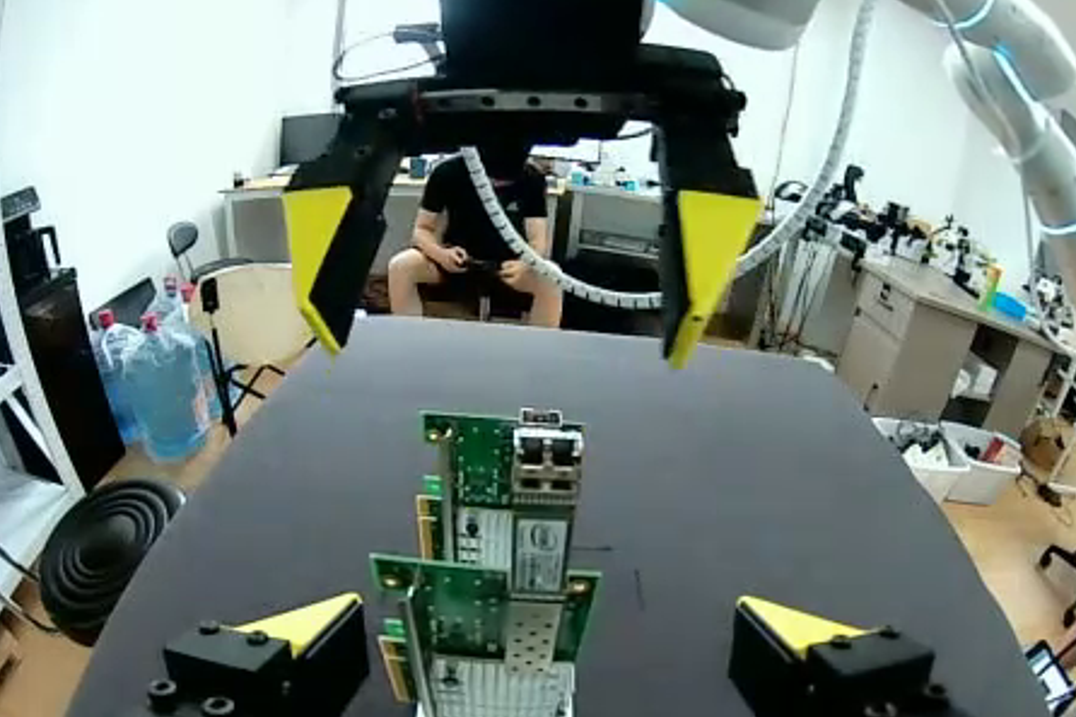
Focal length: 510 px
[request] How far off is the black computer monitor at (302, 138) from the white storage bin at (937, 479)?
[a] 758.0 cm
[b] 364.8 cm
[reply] b
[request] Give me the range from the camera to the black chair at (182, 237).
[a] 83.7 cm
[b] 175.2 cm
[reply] b
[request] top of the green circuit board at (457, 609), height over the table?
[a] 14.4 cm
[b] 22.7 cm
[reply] a
